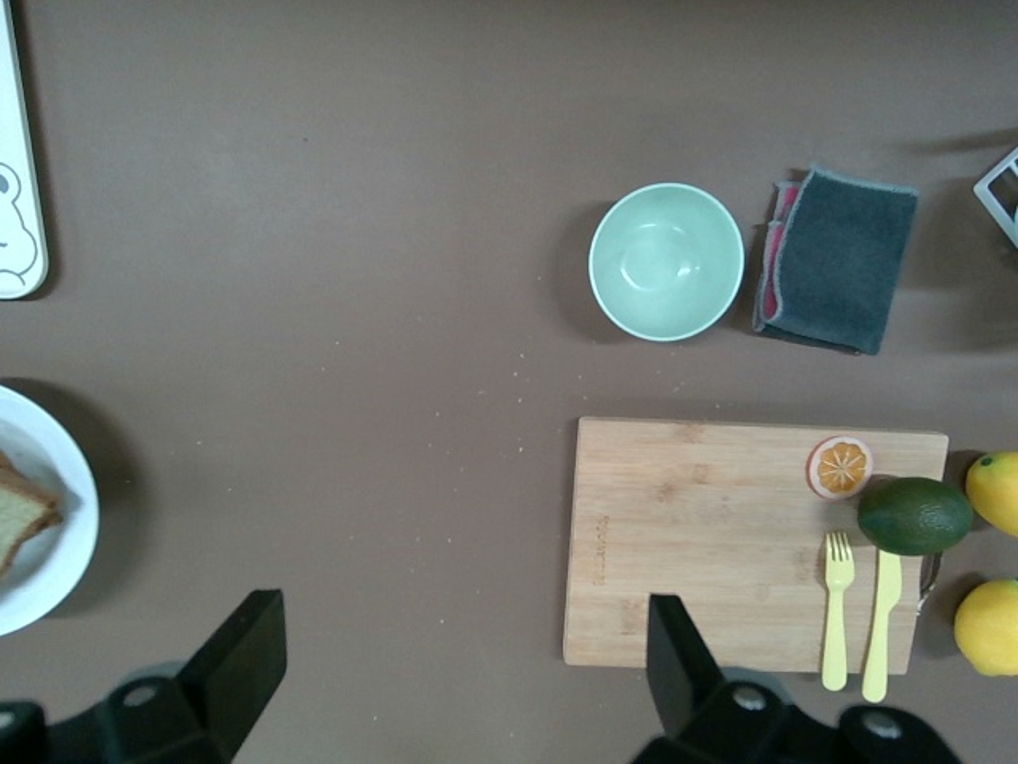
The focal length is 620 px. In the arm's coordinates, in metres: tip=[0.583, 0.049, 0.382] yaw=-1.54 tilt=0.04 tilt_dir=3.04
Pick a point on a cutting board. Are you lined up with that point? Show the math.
Cutting board: at (702, 513)
Going straight down, the gripper lands at: (498, 386)
Gap right in the image ≈ 0.181 m
Gap up in the image ≈ -0.115 m
Image right, in the arm's axes = (cos(yaw), sin(yaw)) = (cos(-1.54), sin(-1.54)) = (0.031, -1.000)
Image up, in the arm's axes = (-sin(yaw), cos(yaw)) = (1.000, 0.031)
Move = gap right · image right + gap up · image up = 0.181 · (0.031, -1.000) + (-0.115) · (1.000, 0.031) = (-0.109, -0.185) m
New position = tip + move = (0.583, 0.049) + (-0.109, -0.185) = (0.474, -0.136) m
Distance to move = √((-0.109)² + (-0.185)²) = 0.215 m
Lined up (within 0.02 m)? 0.215 ≥ 0.02, so no
